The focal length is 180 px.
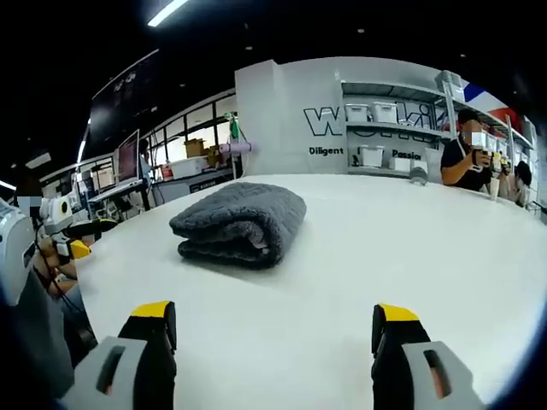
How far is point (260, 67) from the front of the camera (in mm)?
2193

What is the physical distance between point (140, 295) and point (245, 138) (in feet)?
9.81

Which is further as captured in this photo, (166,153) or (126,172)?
(166,153)

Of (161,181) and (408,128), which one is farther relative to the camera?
(161,181)

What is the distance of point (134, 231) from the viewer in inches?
15.98

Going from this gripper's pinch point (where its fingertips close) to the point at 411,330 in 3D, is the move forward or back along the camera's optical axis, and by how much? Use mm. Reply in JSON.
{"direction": "back", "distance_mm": 69}

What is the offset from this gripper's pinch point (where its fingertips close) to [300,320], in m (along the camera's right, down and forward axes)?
(0.013, 0.038, 0.020)

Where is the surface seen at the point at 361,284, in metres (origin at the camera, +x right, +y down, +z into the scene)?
(0.100, 0.074, 0.180)

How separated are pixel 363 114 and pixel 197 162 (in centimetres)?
221.6

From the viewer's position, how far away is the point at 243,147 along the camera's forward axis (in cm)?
240.6

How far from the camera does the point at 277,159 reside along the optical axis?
2788mm

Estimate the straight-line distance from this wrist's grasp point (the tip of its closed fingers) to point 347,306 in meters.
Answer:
0.07

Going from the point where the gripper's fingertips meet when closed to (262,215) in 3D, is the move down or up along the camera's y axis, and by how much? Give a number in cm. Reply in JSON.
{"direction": "up", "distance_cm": 6.0}

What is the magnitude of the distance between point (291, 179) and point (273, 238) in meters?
0.78

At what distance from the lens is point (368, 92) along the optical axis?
1.79 metres

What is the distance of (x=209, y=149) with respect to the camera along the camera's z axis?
272.2 cm

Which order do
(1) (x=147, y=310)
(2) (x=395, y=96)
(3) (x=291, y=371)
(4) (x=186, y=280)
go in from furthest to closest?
(2) (x=395, y=96), (4) (x=186, y=280), (3) (x=291, y=371), (1) (x=147, y=310)

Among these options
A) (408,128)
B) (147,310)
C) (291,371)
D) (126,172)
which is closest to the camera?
(147,310)

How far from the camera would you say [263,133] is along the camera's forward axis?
2674 mm

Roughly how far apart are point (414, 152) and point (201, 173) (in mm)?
3155

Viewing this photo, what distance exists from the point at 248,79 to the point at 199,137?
7.126 feet

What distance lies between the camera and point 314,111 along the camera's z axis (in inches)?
92.71

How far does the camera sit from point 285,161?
2.78 meters

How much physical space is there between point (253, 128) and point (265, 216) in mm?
2912

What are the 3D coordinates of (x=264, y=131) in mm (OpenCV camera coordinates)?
(-163, -1423, 2659)

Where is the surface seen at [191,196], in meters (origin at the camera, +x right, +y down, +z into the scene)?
(-0.395, -0.116, 0.794)

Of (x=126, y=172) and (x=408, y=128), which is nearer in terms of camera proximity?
(x=126, y=172)
